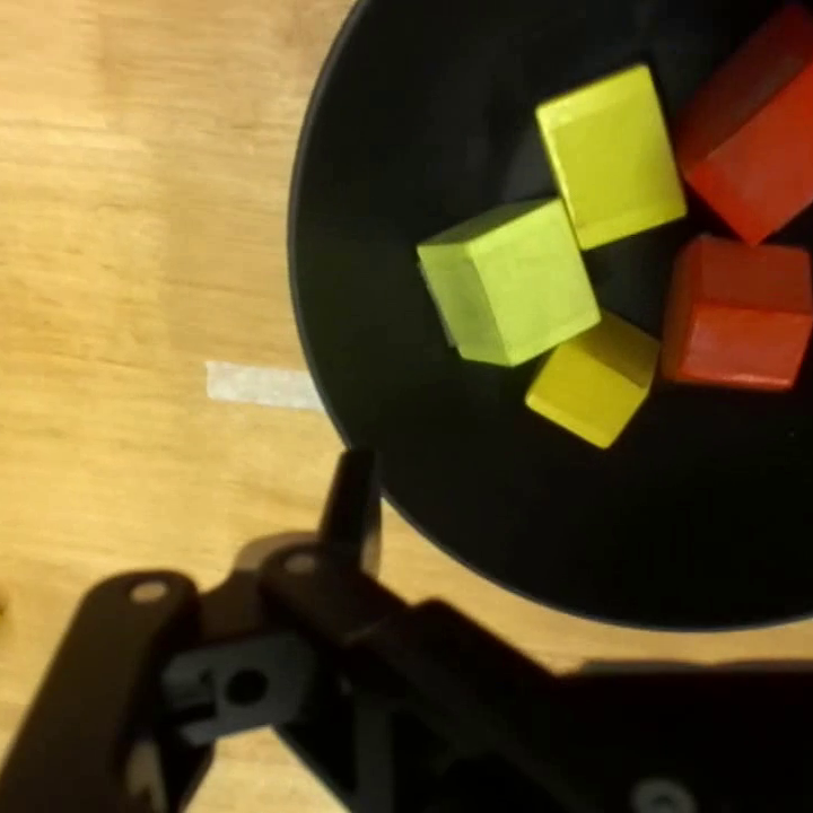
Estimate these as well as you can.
Which way should the camera pan to push the red block @ [788, 120] further from the centre of the view, left or right?
left
Which half of the photo could you skip when looking for the red block @ [788, 120], right or left?
left
